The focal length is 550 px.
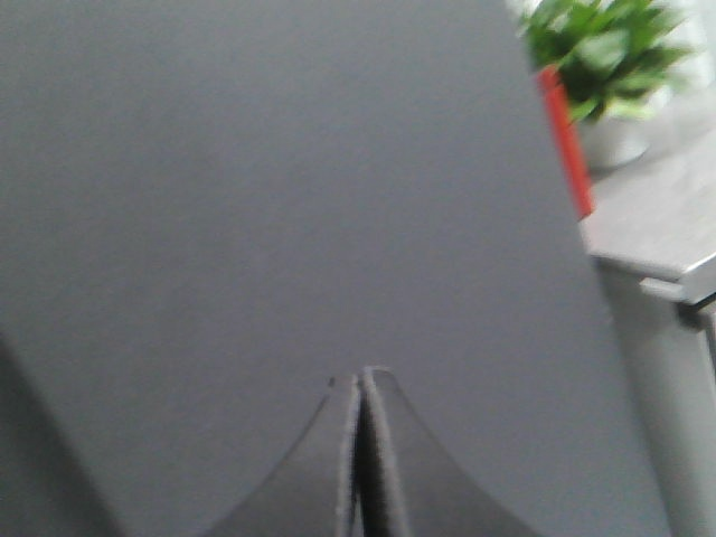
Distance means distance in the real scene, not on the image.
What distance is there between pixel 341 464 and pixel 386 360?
337mm

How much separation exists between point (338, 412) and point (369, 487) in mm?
13

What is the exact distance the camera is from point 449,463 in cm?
7.9

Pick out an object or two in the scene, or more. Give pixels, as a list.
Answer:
- plant (599, 50)

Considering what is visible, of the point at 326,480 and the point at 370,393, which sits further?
the point at 370,393

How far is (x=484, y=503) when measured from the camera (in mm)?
68

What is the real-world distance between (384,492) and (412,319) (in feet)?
1.14

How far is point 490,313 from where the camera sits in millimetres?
463

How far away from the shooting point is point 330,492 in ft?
0.23

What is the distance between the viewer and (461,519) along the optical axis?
64 mm

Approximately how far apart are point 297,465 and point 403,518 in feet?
0.06

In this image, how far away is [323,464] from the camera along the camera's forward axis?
0.08 meters

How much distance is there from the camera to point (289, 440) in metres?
0.37

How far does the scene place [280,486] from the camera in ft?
0.24

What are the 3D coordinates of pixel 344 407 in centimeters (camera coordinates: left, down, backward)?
(0.2, 2.6, -9.5)

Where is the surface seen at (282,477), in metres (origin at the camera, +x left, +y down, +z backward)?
(0.010, 0.030, -0.075)
